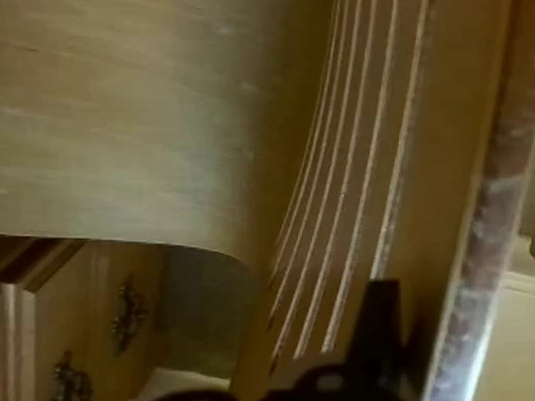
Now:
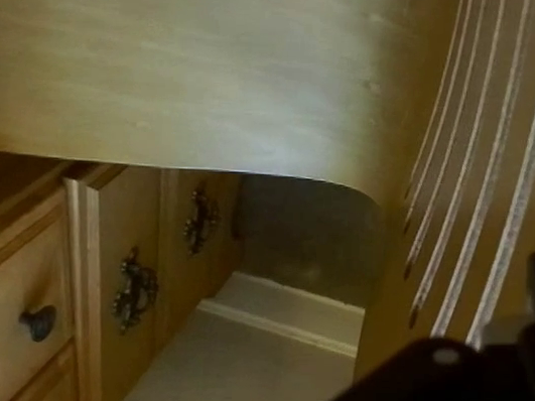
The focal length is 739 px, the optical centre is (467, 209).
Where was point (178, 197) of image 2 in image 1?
[107, 294]
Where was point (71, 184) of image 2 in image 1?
[7, 289]
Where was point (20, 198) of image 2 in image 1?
out of view
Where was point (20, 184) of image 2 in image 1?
out of view
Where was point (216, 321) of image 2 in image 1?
out of view
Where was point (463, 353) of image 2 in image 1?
on the gripper
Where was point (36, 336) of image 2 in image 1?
out of view
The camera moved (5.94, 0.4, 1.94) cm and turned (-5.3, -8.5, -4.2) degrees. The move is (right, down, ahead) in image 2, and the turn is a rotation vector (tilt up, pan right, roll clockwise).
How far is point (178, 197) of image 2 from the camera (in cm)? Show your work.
Same point in image 1: (107, 294)
Lens distortion: small
Corrected for the turn = (107, 294) rotated by (5.3, 8.5, 4.2) degrees = (233, 201)
Shift in x = 233 - 178 = 55 px
Pixels from centre = 233 - 467 = -234 px
Depth = (focal length × move right - pixels from centre × move ahead) / shift = (739 × 5.94 - (-234) × 1.94) / 55 = (4389.66 - (-453.96)) / 55 = 4843.62 / 55 = 88.1 cm
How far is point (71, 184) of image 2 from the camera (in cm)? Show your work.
Same point in image 1: (7, 289)
Lens distortion: small
Corrected for the turn = (7, 289) rotated by (5.3, 8.5, 4.2) degrees = (147, 189)
Shift in x = 147 - 71 = 76 px
Pixels from centre = 147 - 467 = -320 px
Depth = (focal length × move right - pixels from centre × move ahead) / shift = (739 × 5.94 - (-320) × 1.94) / 76 = (4389.66 - (-620.8)) / 76 = 5010.46 / 76 = 65.9 cm
